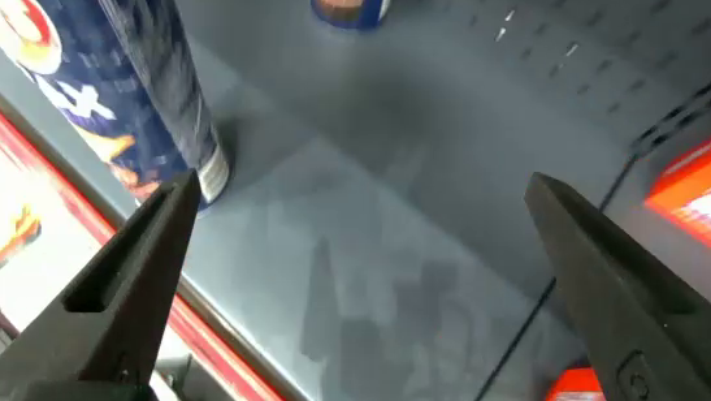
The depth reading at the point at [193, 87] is 197 mm.
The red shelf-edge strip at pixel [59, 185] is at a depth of 278 mm.
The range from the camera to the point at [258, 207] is 285 mm.
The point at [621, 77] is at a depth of 288 mm.
